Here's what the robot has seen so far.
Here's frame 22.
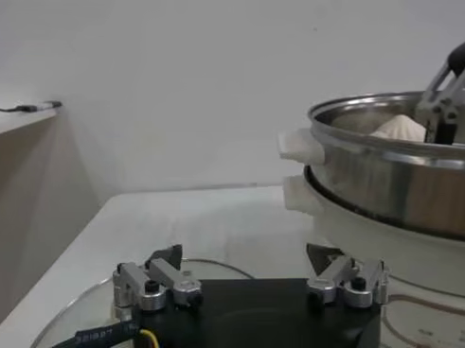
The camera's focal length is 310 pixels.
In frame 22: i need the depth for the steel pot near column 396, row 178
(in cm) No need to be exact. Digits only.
25
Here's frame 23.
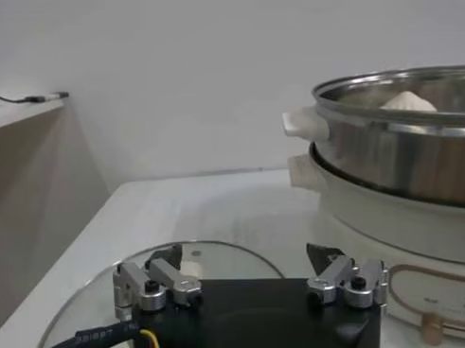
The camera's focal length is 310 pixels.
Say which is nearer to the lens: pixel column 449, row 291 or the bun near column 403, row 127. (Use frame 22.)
pixel column 449, row 291
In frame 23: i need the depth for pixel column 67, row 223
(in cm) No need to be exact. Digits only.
79
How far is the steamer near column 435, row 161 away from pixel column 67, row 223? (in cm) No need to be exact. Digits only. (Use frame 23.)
82
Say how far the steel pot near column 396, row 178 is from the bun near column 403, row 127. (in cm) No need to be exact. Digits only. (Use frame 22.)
19
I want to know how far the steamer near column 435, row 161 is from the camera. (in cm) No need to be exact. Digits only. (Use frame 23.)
24
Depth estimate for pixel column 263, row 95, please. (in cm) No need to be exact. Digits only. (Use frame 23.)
66
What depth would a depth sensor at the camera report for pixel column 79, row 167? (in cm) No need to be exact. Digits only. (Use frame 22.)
71
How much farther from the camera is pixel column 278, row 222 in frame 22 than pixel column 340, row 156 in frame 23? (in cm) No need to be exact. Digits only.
25
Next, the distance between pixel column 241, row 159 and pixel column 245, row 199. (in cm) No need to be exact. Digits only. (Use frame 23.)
14
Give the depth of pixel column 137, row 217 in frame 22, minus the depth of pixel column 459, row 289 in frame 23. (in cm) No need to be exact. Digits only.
35
